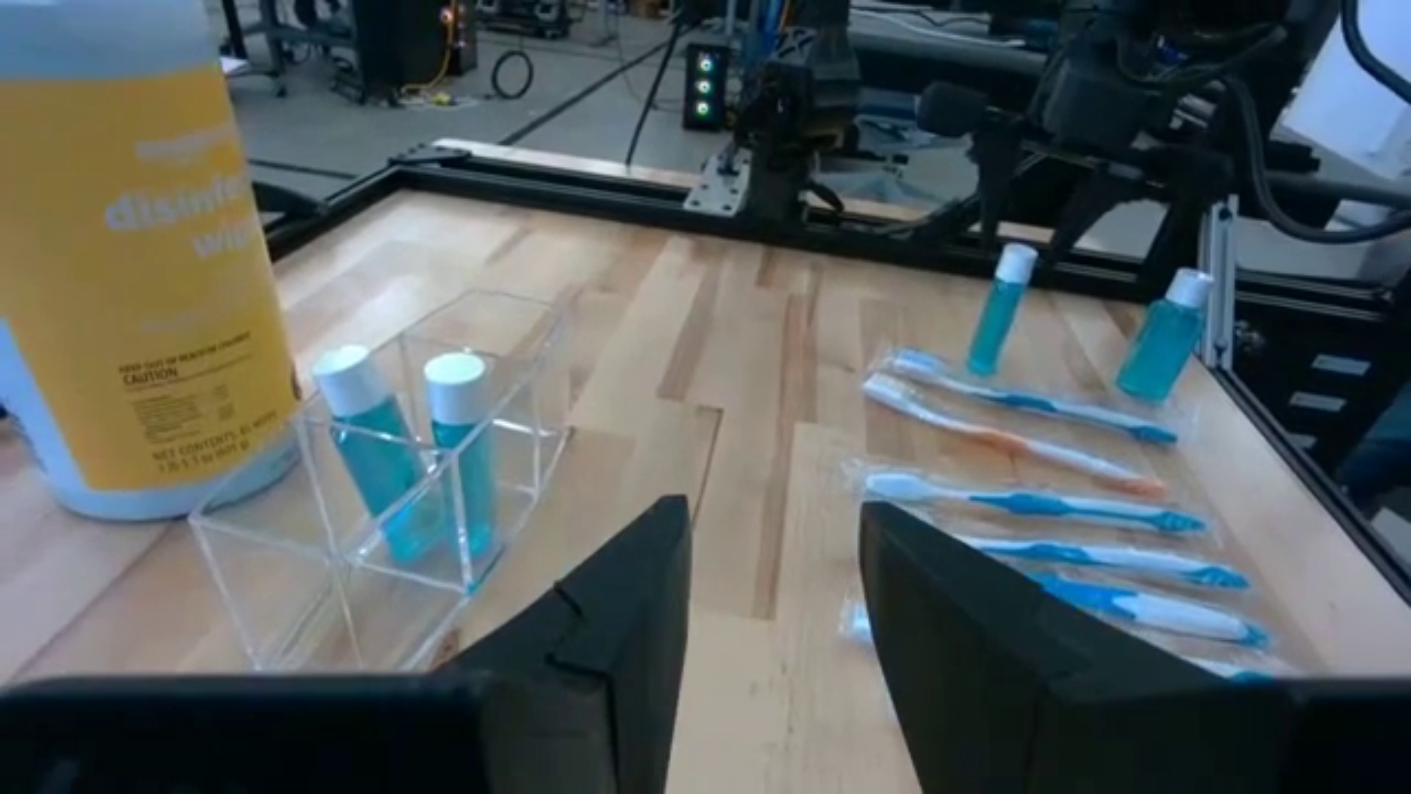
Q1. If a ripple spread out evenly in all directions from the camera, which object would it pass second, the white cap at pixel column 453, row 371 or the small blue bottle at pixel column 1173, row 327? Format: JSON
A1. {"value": "the small blue bottle"}

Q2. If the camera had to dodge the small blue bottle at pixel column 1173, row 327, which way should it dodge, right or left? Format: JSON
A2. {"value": "left"}

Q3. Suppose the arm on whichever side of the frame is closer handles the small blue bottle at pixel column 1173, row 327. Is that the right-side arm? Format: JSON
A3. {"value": "yes"}

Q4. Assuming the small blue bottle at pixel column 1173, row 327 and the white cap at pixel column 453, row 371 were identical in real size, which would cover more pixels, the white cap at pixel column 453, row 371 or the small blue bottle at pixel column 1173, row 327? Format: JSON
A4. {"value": "the white cap"}

